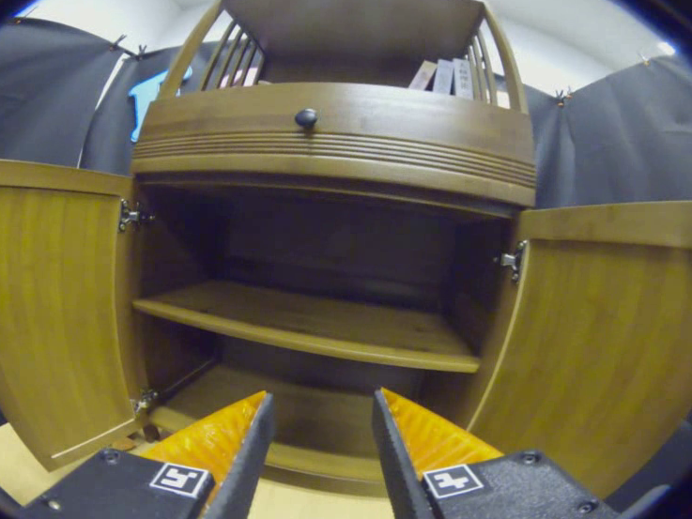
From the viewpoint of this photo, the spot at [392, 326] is fifty-one centimetres away.
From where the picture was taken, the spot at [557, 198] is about ninety-three centimetres away.
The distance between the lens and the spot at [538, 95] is ninety-five centimetres.
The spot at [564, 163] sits ninety-three centimetres from the camera.
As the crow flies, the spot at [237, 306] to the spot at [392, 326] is twenty-eight centimetres.
